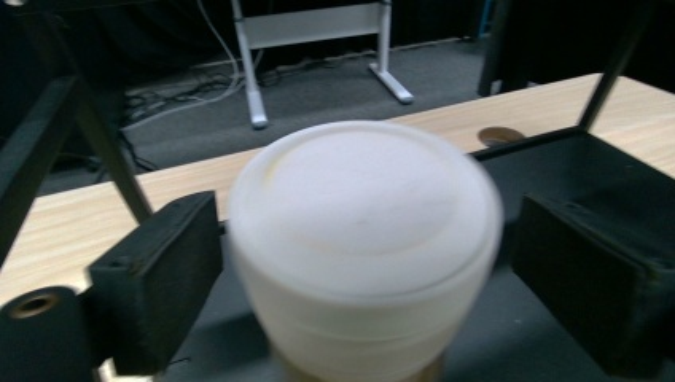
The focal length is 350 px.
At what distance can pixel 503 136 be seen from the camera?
360mm

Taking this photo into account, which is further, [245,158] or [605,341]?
[245,158]

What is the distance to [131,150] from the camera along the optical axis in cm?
148.7

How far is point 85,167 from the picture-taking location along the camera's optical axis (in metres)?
1.364

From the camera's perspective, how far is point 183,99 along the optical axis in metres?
1.867

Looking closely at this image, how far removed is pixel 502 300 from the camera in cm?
21.1

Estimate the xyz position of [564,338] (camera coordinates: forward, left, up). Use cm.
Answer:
(19.2, -12.9, -8.3)

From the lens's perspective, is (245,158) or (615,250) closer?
(615,250)

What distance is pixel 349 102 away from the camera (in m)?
1.814

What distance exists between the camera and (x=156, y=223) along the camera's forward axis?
0.076 m

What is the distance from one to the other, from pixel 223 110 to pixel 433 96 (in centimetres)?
110.5

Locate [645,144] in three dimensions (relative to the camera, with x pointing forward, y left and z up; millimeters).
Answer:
(341, -308, 46)

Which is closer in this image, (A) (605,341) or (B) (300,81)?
(A) (605,341)

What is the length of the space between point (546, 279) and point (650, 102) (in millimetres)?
474

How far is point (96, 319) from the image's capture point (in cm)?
6.0

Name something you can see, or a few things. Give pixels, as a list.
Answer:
- white-lidded jar [362, 239]

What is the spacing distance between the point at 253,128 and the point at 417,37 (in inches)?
55.89

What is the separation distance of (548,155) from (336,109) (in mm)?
1505
